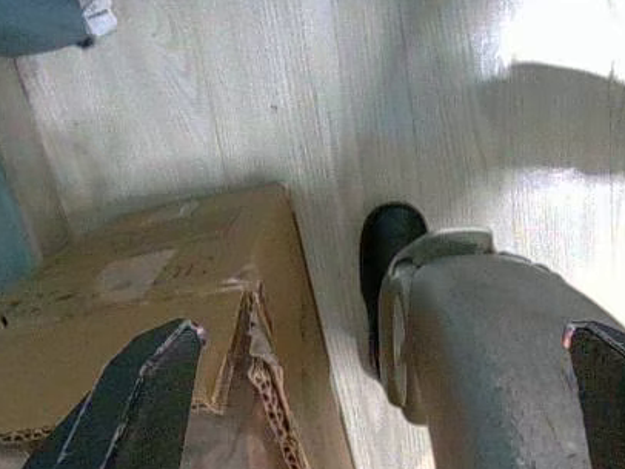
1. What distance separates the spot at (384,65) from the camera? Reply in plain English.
The z-distance from the camera to the spot at (384,65) is 23.7 in.
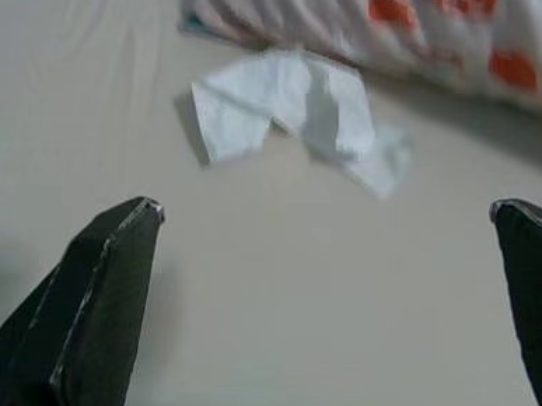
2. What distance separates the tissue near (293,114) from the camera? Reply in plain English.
The z-distance from the camera to the tissue near (293,114) is 13.6 in.
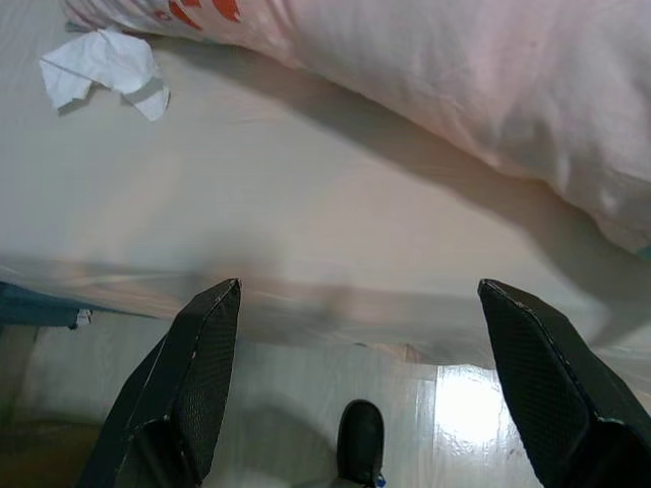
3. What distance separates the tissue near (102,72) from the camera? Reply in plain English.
The z-distance from the camera to the tissue near (102,72) is 15.3 in.
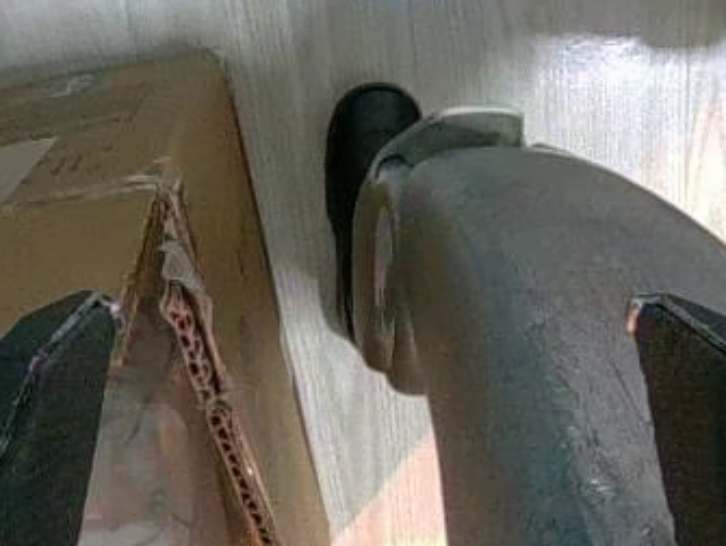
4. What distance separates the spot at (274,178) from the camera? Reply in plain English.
The z-distance from the camera to the spot at (274,178) is 24.9 in.
